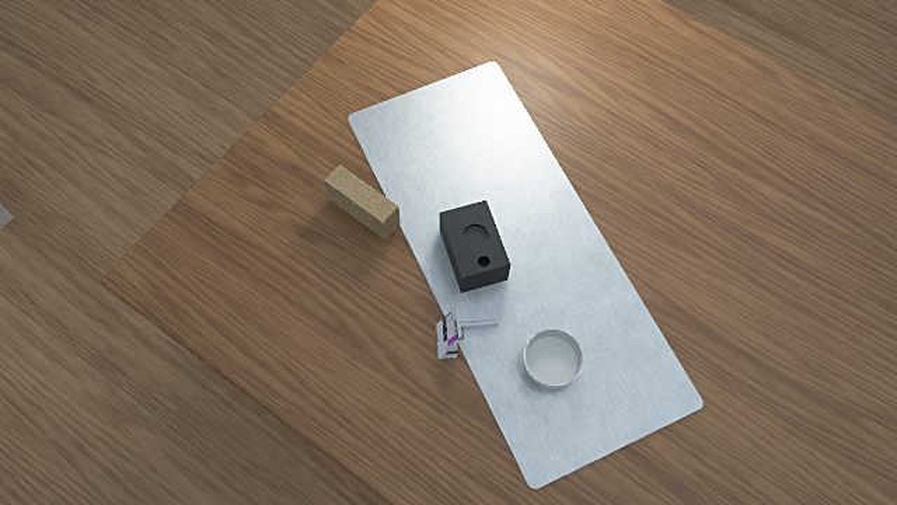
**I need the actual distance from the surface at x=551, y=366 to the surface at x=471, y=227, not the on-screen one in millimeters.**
approximately 206mm

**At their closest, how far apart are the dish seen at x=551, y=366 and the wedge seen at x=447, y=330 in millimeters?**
approximately 83mm

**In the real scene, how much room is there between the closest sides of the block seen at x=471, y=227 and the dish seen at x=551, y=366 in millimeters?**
approximately 87mm

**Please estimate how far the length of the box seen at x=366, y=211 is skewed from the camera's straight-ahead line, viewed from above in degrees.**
approximately 53°

